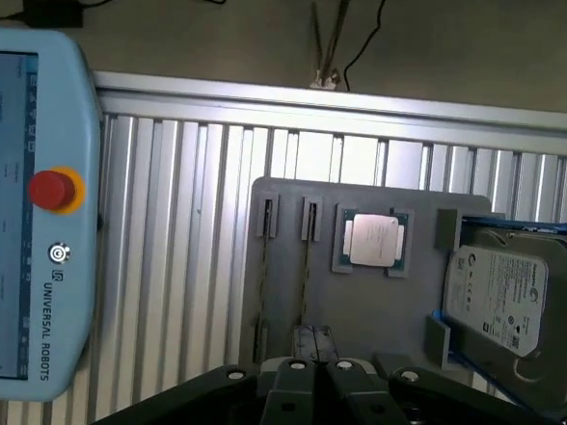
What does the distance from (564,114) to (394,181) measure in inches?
6.38

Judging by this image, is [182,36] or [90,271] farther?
[182,36]

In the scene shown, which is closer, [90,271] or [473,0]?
[90,271]

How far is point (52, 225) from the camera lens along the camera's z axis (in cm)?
29.5

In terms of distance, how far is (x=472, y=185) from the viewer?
338mm

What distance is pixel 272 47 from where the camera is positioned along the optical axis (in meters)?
1.172

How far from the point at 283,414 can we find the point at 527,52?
4.728ft

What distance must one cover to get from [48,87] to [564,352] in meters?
0.381

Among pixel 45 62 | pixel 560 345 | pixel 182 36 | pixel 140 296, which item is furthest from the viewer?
pixel 182 36

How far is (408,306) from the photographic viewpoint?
33.0cm

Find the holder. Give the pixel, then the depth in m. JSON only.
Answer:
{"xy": [377, 313], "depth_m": 0.329}

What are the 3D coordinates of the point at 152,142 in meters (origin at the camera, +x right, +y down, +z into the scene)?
(-0.118, -0.064, 0.343)

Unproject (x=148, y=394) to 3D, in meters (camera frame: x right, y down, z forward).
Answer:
(-0.122, 0.165, 0.336)

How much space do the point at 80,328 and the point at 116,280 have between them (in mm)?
52

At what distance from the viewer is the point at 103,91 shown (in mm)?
346

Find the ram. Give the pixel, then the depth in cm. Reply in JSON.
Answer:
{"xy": [307, 278], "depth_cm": 32.5}

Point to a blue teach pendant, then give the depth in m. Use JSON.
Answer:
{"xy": [21, 217], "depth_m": 0.300}

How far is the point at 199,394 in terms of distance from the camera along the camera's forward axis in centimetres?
8.9

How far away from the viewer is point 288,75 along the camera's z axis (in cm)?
116.8

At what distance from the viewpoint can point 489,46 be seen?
3.860ft
